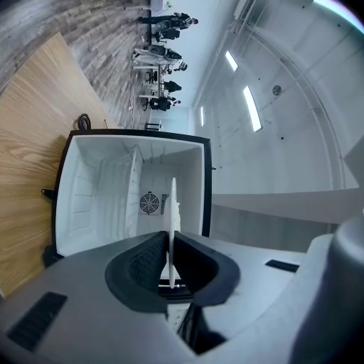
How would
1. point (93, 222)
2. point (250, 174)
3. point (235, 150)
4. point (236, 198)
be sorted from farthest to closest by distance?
point (235, 150), point (250, 174), point (236, 198), point (93, 222)

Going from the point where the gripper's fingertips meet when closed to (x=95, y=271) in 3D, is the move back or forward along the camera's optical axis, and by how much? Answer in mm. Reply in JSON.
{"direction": "back", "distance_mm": 78}

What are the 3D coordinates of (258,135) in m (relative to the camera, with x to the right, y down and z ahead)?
(2.120, -1.248, 2.549)

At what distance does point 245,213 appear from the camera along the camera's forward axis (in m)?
2.91

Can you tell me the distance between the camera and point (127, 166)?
16.57 inches

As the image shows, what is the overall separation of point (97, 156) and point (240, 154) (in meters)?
3.82

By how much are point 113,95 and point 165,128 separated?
3.35 meters

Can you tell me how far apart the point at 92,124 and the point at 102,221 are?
437 millimetres

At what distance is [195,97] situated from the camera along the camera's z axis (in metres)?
4.66

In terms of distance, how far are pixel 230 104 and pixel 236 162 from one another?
2316 millimetres

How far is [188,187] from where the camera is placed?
1.239 ft

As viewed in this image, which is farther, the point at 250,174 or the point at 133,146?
the point at 250,174

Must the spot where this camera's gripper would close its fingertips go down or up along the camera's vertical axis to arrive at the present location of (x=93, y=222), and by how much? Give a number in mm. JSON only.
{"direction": "down", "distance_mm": 123}

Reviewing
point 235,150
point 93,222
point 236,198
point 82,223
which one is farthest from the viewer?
point 235,150

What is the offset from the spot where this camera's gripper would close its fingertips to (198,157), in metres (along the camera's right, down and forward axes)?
(0.057, -0.123, 0.198)

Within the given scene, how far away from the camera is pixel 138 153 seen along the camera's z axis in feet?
1.10

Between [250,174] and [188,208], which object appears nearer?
[188,208]

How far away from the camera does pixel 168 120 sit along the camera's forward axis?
4801 millimetres

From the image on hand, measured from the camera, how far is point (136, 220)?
389 mm

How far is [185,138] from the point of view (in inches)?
11.44

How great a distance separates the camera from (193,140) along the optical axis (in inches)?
11.66

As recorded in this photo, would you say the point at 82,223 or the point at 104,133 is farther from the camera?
the point at 82,223

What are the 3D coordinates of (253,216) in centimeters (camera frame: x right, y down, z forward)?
(192.0, 90.8, 259.3)

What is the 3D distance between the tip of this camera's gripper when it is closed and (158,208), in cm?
34.4

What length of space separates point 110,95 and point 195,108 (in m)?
5.01

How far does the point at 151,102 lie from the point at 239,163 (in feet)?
12.24

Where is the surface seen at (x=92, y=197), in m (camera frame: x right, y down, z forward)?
(-0.363, 0.068, 0.345)
